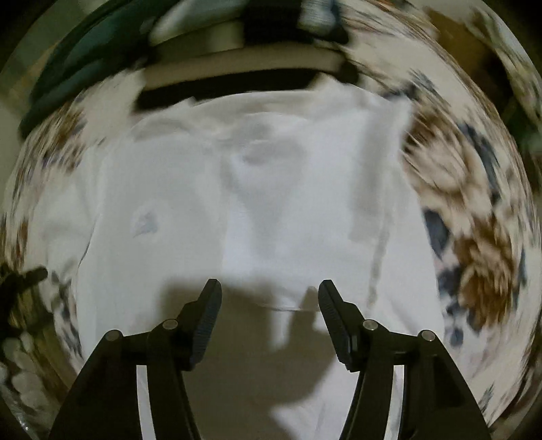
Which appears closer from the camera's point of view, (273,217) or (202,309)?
(202,309)

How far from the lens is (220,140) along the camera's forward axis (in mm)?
182

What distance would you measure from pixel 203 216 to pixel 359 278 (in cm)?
12.4

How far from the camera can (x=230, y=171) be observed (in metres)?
0.169

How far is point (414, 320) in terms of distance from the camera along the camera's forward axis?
0.113 metres

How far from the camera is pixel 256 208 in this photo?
0.505ft

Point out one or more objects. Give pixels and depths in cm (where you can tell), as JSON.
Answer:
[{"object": "small white garment", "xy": [257, 190], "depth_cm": 15.9}, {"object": "floral sheet", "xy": [474, 210]}]

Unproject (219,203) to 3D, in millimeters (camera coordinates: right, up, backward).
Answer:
(-40, 20, -159)

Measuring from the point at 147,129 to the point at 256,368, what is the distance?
0.275 metres

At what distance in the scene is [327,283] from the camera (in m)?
0.102

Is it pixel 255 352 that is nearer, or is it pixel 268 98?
pixel 255 352

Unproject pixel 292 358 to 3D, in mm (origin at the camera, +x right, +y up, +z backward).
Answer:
(15, -84, -117)

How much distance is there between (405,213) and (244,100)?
19.9 cm

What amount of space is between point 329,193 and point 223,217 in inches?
3.23

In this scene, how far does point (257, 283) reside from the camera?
0.447ft

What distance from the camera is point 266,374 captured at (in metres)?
0.113

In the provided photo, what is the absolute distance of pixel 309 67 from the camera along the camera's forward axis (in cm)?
18.1
